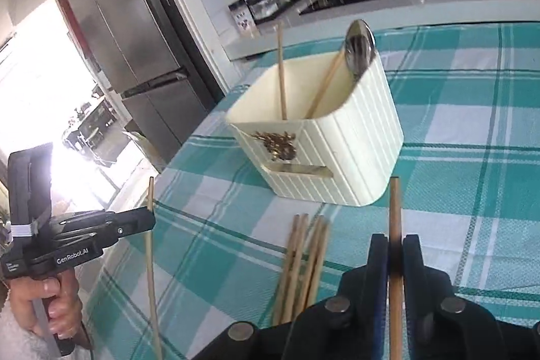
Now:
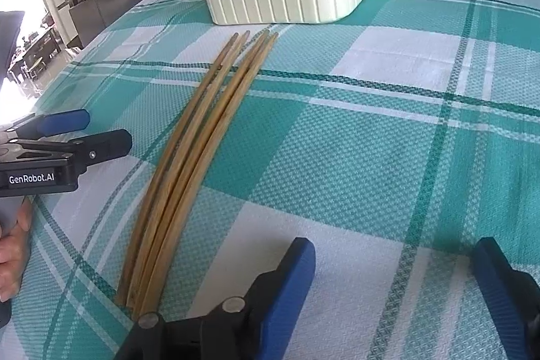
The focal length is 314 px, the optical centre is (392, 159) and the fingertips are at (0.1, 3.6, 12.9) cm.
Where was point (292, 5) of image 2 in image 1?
[336, 195]
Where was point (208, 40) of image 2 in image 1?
[275, 215]
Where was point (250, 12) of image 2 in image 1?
[303, 192]
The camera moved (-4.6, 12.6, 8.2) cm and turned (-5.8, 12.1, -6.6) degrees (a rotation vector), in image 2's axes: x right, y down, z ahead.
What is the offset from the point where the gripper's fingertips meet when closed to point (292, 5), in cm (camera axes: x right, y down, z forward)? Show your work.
Match in image 1: (336, 195)
Lens distortion: too large to triangulate
Depth ≈ 23.4 cm
Right of the camera ≈ -8.5 cm
Down from the camera ≈ -13.1 cm
Offset = (right, down, depth) − fingertips = (-8.5, -13.1, 23.4) − (0.1, 3.6, 12.9) = (-8.6, -16.7, 10.5) cm
Would the fingertips close on that exact spot? no
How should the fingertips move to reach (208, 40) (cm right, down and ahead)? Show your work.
Match in image 1: (275, 215)
Lens distortion: too large to triangulate
Depth ≈ 24.5 cm
Right of the camera ≈ -17.5 cm
Down from the camera ≈ -11.3 cm
Offset = (right, down, depth) − fingertips = (-17.5, -11.3, 24.5) − (0.1, 3.6, 12.9) = (-17.6, -14.9, 11.6) cm
Would the fingertips close on that exact spot? no
